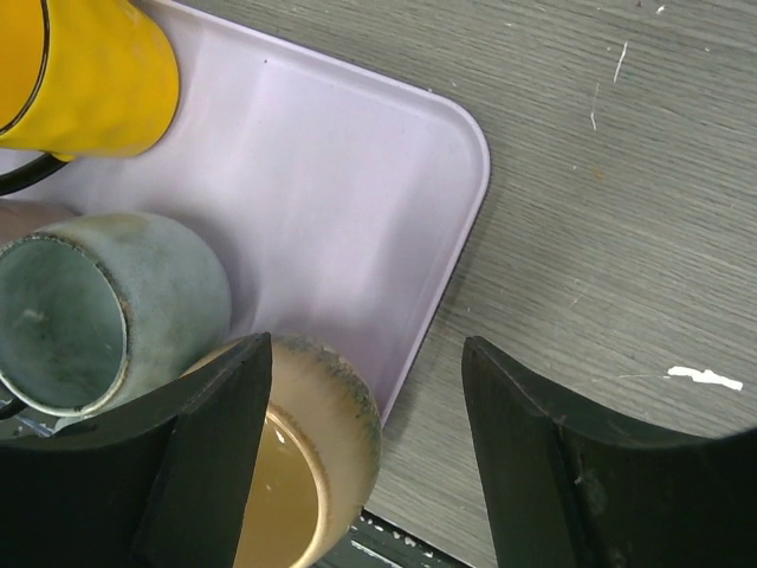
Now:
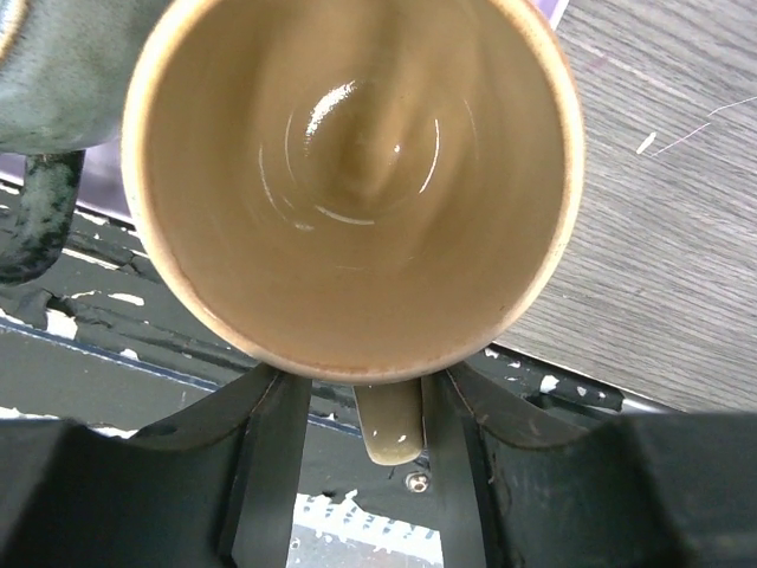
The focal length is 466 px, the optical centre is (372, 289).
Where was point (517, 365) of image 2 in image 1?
[431, 556]
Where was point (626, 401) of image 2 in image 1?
out of view
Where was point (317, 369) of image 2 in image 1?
moved
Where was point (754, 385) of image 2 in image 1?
out of view
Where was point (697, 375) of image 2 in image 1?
out of view
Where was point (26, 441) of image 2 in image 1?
on the gripper
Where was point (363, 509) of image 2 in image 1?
out of view
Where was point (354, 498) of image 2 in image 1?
out of view
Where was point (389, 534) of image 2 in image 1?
out of view
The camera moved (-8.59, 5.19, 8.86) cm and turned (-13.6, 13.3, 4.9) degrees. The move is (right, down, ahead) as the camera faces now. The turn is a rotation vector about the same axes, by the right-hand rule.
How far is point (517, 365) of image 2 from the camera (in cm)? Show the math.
In image 1: (431, 556)
Lens distortion: small
Corrected for the turn = (431, 556) rotated by (13.6, -13.3, -4.9) degrees = (337, 422)
Disparity in x = 337 − 517 = -180 px
Pixels from centre = 337 − 372 = -35 px
Depth = (focal length × move right − pixels from centre × move ahead) / disparity = (466 × (-8.59) − (-35) × 8.86) / (-180) = (-4002.94 − (-310.1)) / (-180) = -3692.84 / (-180) = 20.5 cm
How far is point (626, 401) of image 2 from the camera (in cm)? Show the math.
In image 1: out of view, so can't triangulate
Estimated depth ≈ 21.4 cm
